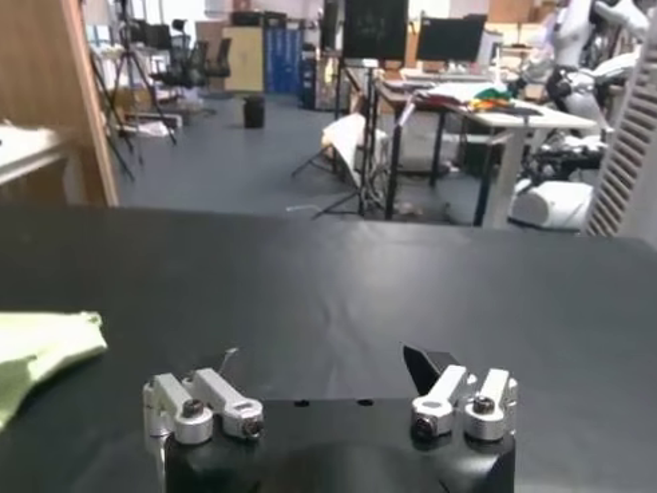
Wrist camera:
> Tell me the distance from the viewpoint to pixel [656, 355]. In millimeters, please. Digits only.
404
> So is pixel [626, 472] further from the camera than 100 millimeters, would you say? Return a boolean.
True
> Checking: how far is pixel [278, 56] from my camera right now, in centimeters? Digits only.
684.4
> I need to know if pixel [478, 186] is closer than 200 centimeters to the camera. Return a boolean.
False
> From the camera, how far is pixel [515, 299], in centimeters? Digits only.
47.4
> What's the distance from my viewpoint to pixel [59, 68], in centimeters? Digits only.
133.5
